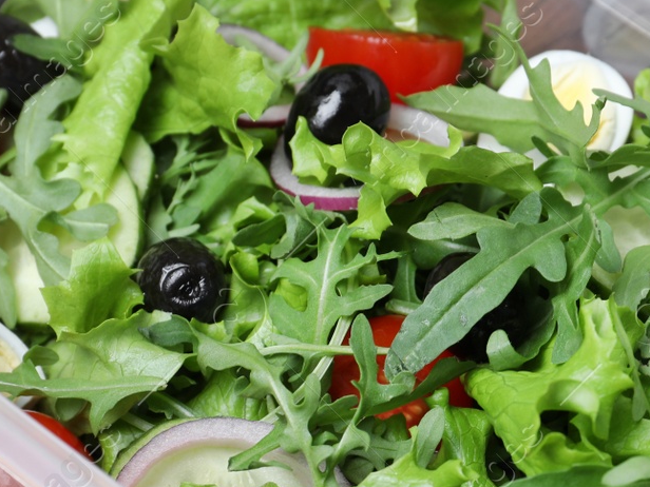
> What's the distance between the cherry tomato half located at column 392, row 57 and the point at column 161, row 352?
The segment joining the cherry tomato half located at column 392, row 57 and the point at column 161, row 352 has a length of 3.3 inches.
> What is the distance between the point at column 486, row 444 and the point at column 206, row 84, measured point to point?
As the crow flies, the point at column 486, row 444 to the point at column 206, row 84 is 4.0 inches.
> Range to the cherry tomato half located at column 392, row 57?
Along the camera's viewing axis, the cherry tomato half located at column 392, row 57 is 17.3 inches out.
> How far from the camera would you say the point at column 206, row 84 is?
The point at column 206, row 84 has a depth from the camera of 17.3 inches.
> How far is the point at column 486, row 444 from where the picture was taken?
Seen from the camera, the point at column 486, row 444 lies at a depth of 16.0 inches.
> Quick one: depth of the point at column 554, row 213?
In this image, the depth of the point at column 554, row 213 is roughly 16.0 inches.
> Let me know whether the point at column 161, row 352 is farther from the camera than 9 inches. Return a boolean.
True
